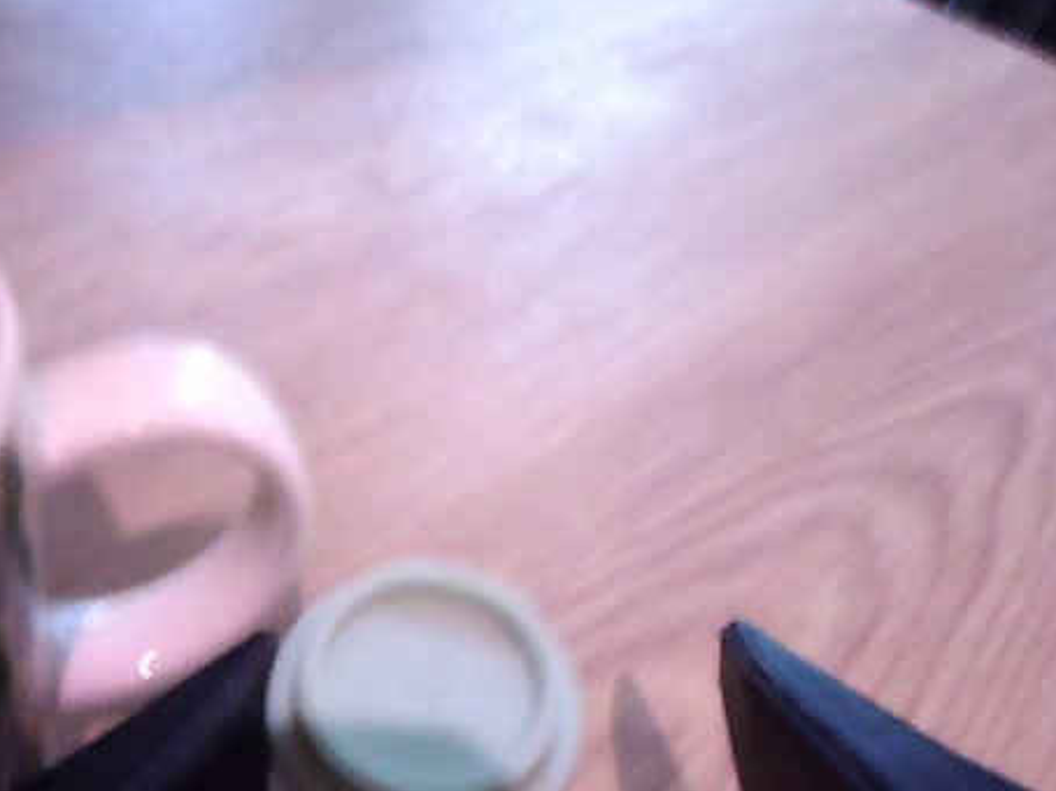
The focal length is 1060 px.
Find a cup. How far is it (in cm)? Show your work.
Position in the image: (424, 699)
Edges: (287, 788), (573, 678)
Size in the image = sqrt((573 - 287)**2 + (788 - 678)**2) = 306 px
Real size ~ 3.4 cm
Depth = focal length * real size / size in the image = 1060 * 3.4 / 306 = 11.8 cm
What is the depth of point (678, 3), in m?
0.41
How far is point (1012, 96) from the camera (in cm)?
38.8
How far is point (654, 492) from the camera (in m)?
0.21
